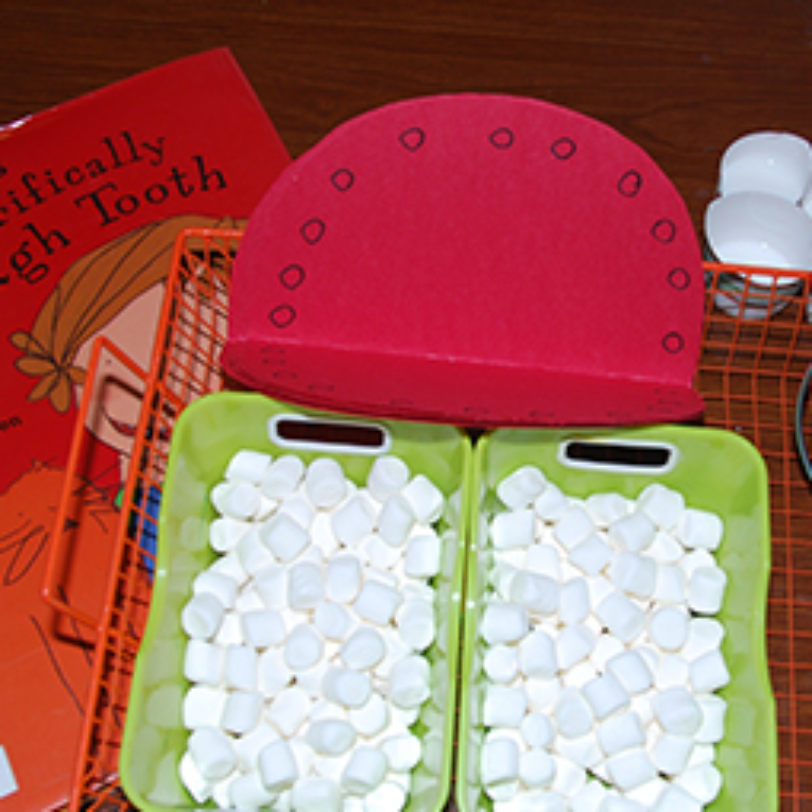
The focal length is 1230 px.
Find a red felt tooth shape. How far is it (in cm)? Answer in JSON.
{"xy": [472, 275], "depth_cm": 42.2}
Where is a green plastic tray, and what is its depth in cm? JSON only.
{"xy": [192, 555], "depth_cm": 45.8}
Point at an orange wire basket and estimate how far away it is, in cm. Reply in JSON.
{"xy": [797, 651], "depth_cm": 48.4}
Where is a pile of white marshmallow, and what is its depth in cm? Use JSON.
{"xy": [313, 638], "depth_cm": 44.8}
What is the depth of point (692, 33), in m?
0.601
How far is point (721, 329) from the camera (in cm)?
53.1
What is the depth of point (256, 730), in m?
0.442
